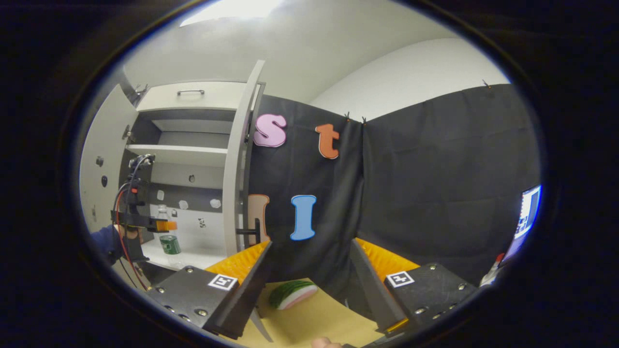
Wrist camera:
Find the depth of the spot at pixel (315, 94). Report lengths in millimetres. About 2199mm.
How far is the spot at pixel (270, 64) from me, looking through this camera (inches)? About 54.8in.
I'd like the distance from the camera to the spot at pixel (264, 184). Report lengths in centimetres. About 81.0cm.
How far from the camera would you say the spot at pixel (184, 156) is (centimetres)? About 39.0cm.
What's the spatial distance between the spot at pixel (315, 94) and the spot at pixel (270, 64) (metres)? About 1.000m.
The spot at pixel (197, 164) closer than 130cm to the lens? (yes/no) Yes.
